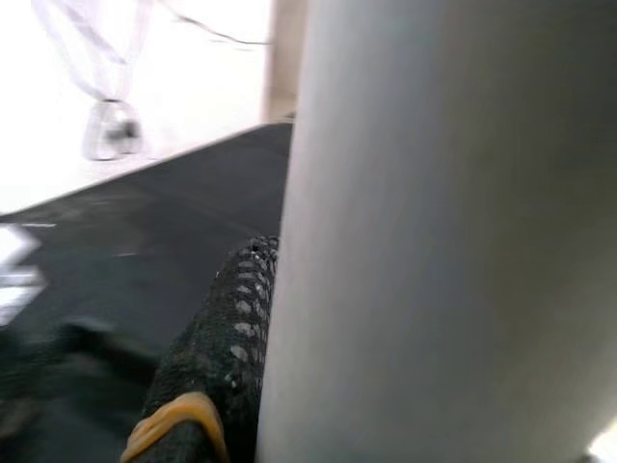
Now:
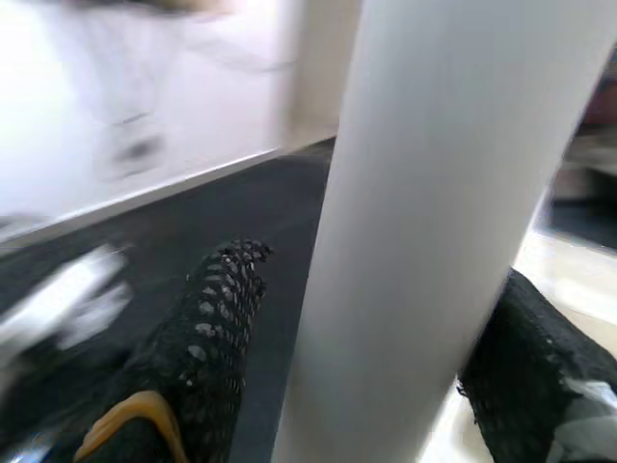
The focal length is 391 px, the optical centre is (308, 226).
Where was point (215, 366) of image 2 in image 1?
on the gripper
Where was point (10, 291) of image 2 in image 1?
out of view
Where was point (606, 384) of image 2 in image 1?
out of view
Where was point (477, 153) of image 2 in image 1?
out of view
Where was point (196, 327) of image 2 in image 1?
on the gripper
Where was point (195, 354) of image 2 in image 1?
on the gripper
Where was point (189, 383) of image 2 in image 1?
on the gripper
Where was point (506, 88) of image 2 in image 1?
out of view
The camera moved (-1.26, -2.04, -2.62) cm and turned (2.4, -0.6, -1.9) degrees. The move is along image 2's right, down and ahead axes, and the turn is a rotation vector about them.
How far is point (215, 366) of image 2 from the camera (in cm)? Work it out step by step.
Match in image 1: it moves with the camera, so can't triangulate
Depth ~ 6.1 cm
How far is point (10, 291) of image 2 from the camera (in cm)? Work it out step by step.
Match in image 1: out of view, so can't triangulate
Depth ~ 31.2 cm
